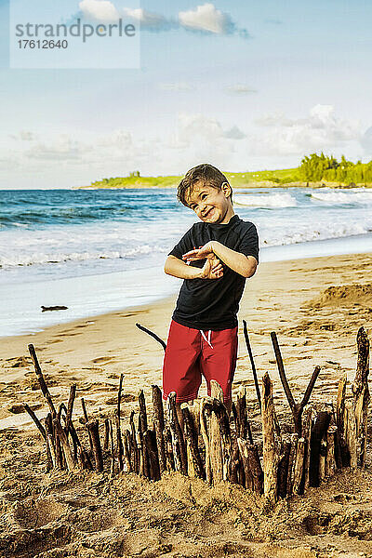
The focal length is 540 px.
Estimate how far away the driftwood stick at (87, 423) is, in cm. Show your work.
Opposite edges: (81, 399), (92, 447)
Actual size ≈ 20.5 cm
Apparent size = sqrt((92 - 81)^2 + (447 - 399)^2) = 49 px
Depth = focal length * actual size / apparent size = 540 * 20.5 / 49 = 225.9 cm
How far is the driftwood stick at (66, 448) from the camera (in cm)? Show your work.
Opposite edges: (57, 419), (73, 470)
Actual size ≈ 22.5 cm
Apparent size = sqrt((73 - 57)^2 + (470 - 419)^2) = 53 px
Depth = focal length * actual size / apparent size = 540 * 22.5 / 53 = 229.2 cm
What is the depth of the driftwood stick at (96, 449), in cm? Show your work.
Opposite edges: (92, 421), (98, 472)
Actual size ≈ 21.4 cm
Apparent size = sqrt((98 - 92)^2 + (472 - 421)^2) = 51 px
Depth = focal length * actual size / apparent size = 540 * 21.4 / 51 = 226.6 cm
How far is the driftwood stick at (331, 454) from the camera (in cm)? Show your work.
Opposite edges: (331, 425), (331, 476)
Actual size ≈ 18.9 cm
Apparent size = 476 - 425 = 51 px
Depth = focal length * actual size / apparent size = 540 * 18.9 / 51 = 200.1 cm
